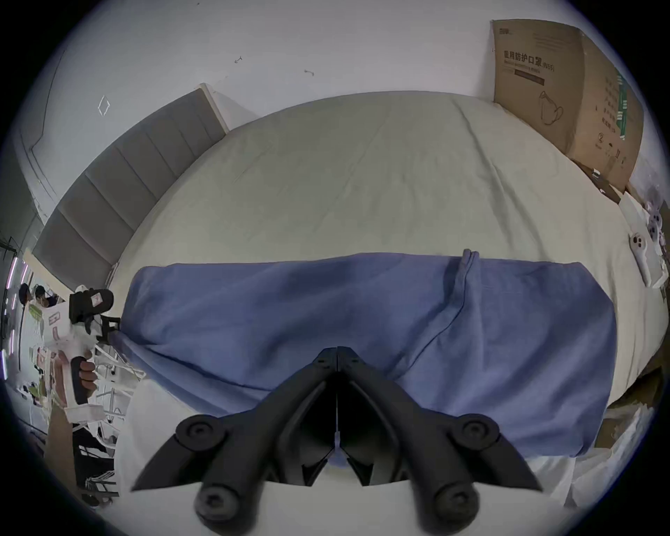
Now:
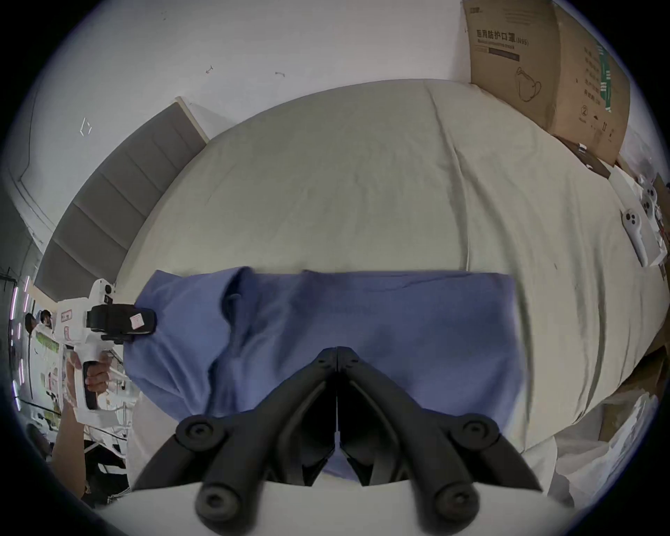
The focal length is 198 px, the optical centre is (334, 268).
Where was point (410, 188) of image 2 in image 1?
[455, 194]
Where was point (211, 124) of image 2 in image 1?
[233, 115]
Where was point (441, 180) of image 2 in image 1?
[483, 189]
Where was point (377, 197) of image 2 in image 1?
[425, 198]
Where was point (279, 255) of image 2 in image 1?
[323, 246]
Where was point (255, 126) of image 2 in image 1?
[280, 121]
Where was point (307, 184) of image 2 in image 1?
[349, 178]
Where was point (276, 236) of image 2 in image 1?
[317, 227]
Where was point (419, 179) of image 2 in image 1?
[462, 187]
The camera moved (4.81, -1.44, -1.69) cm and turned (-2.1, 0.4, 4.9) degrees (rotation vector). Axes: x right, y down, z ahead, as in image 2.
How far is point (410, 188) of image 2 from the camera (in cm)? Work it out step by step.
In image 1: (455, 194)
Lens distortion: too large to triangulate
Depth ≈ 22.3 cm
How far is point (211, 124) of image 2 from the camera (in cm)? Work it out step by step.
In image 1: (233, 115)
Lens distortion: too large to triangulate
Depth ≈ 80.8 cm
